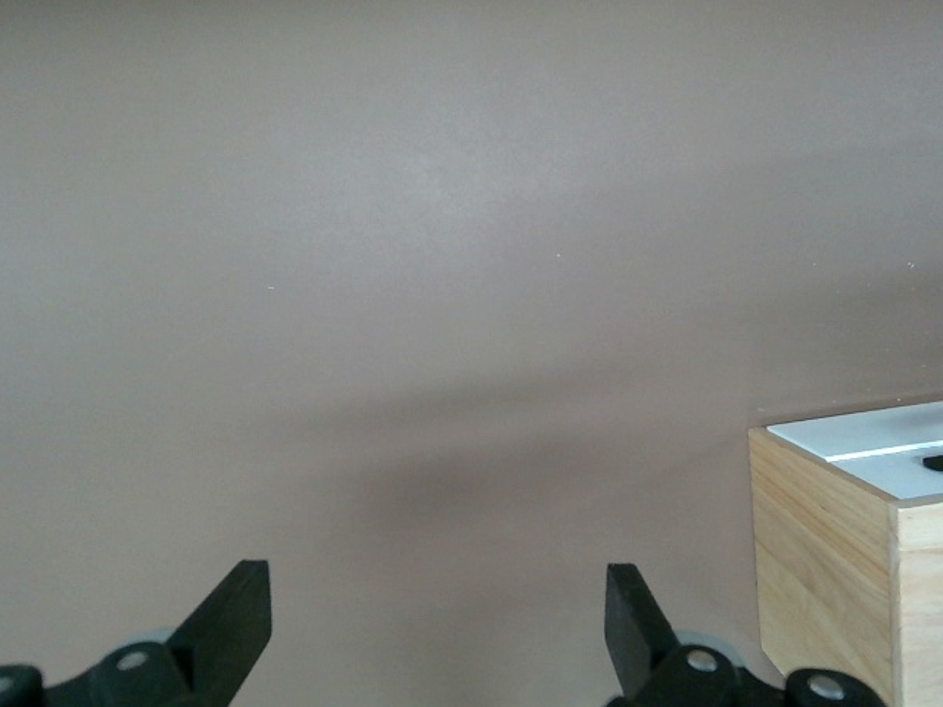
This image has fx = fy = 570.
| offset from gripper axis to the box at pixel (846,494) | right by 30 centimetres; down by 7 centimetres |
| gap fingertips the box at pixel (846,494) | 41 centimetres |
